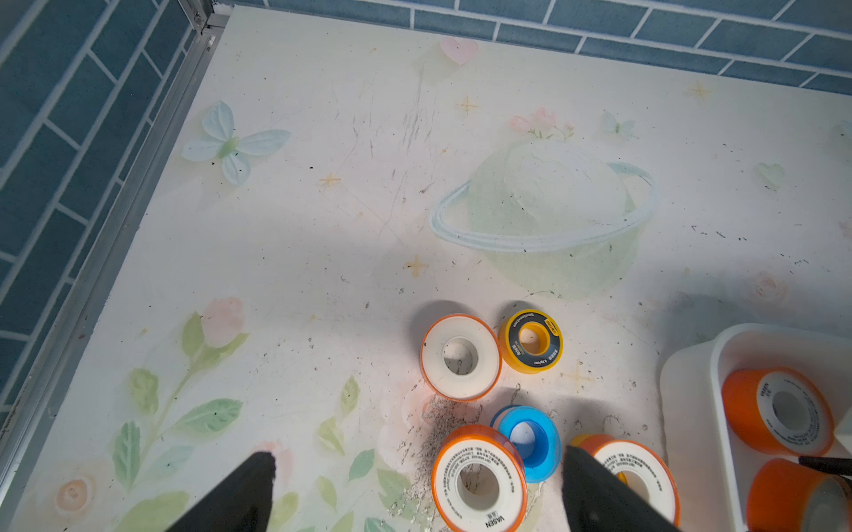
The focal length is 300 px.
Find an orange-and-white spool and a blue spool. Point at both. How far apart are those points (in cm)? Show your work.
Orange-and-white spool: pixel (480, 503), depth ≈ 23.3 cm
Blue spool: pixel (542, 453), depth ≈ 25.2 cm
Offset in the image plane ≈ 6.2 cm
Depth offset = 25.2 - 23.3 = 1.9 cm
Total distance = √(offset in the image plane² + depth offset²) = √(6.2² + 1.9²) = 6.5 cm
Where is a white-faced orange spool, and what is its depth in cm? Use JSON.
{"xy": [625, 457], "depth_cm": 22.8}
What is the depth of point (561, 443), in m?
0.27
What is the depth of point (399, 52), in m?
0.41
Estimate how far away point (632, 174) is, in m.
0.37
